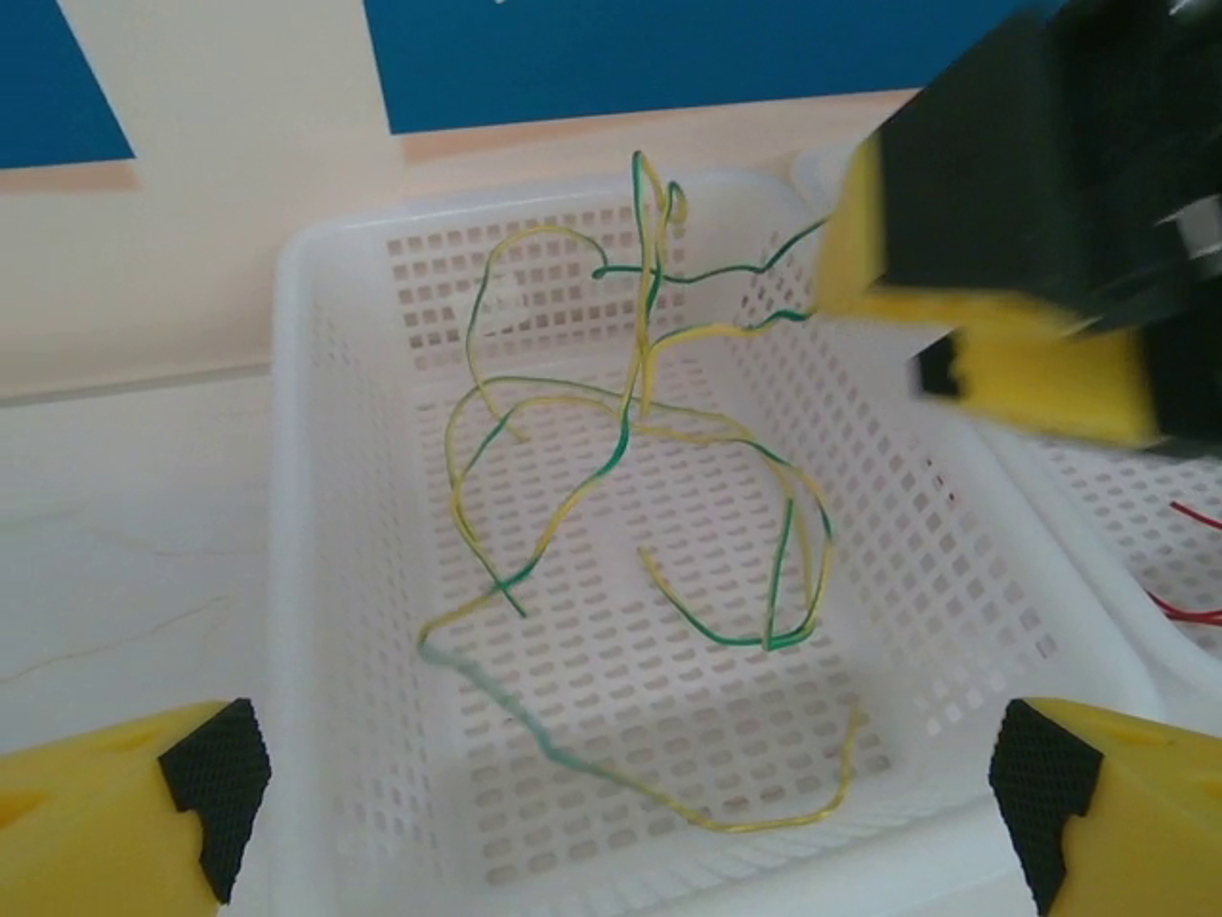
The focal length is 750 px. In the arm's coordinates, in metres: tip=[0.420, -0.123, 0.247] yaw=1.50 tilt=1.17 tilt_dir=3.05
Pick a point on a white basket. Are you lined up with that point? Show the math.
White basket: at (417, 803)
Going straight down, the gripper lands: below the image
Offset right in the image ≈ -0.067 m
Offset up in the image ≈ 0.049 m
Image right, in the arm's axes = (cos(yaw), sin(yaw)) = (cos(1.50), sin(1.50)) = (0.071, 0.997)
Image up, in the arm's axes = (-sin(yaw), cos(yaw)) = (-0.997, 0.071)
Move = offset right × image right + offset up × image up = -0.067 × (0.071, 0.997) + 0.049 × (-0.997, 0.071) = (-0.054, -0.063) m
Target = tip + move = (0.420, -0.123) + (-0.054, -0.063) = (0.366, -0.186) m
Length of the move = √((-0.054)² + (-0.063)²) = 0.083 m
Lined up (within 0.02 m)? 0.083 ≥ 0.02, so no
